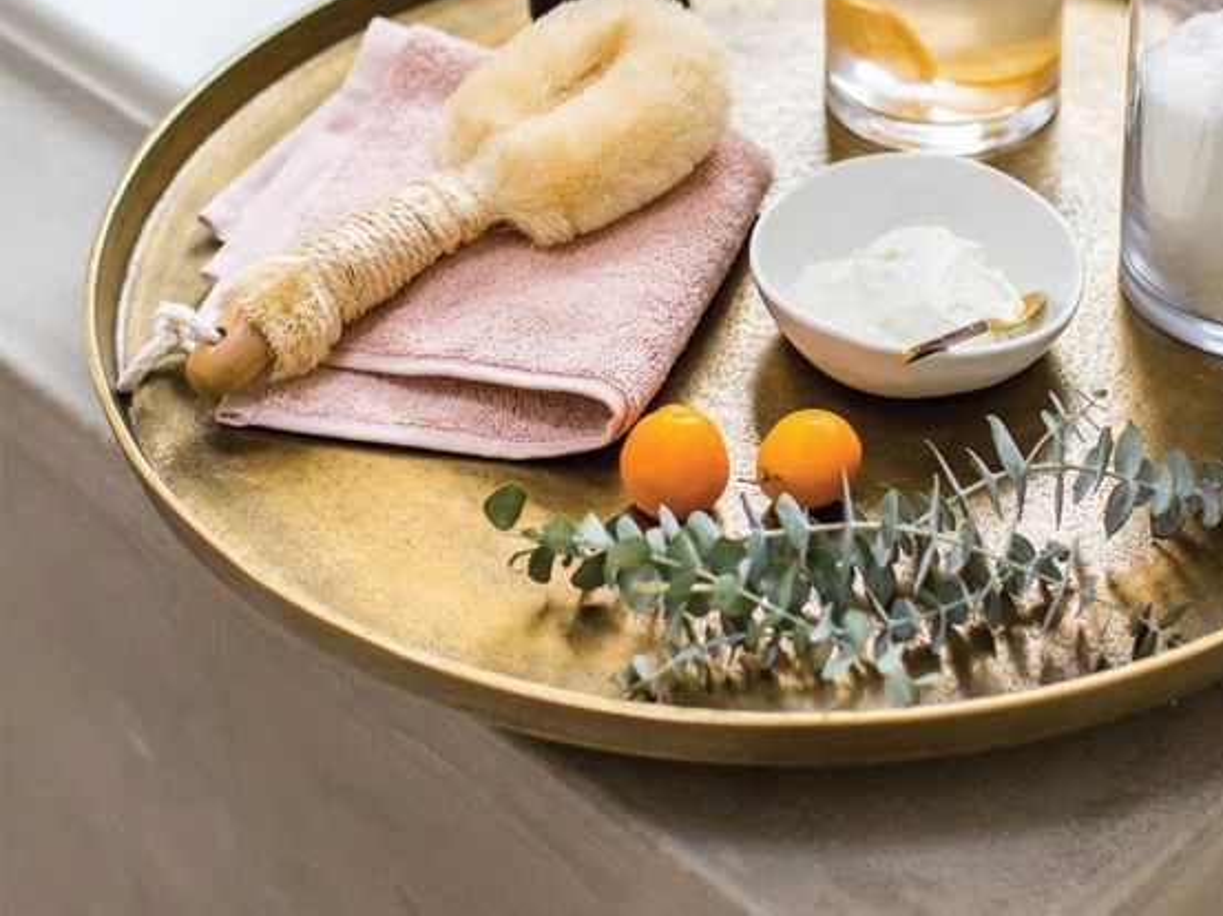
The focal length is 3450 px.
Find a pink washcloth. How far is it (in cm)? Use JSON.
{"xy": [489, 295], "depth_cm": 125.8}
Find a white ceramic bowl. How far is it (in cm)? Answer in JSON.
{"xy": [901, 204], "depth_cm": 128.7}
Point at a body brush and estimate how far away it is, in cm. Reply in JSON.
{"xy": [496, 169], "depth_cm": 127.9}
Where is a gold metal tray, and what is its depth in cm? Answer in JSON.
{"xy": [562, 662], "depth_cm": 112.5}
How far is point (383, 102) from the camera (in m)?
1.357
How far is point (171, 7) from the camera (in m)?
1.554
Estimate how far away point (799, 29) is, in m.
1.438
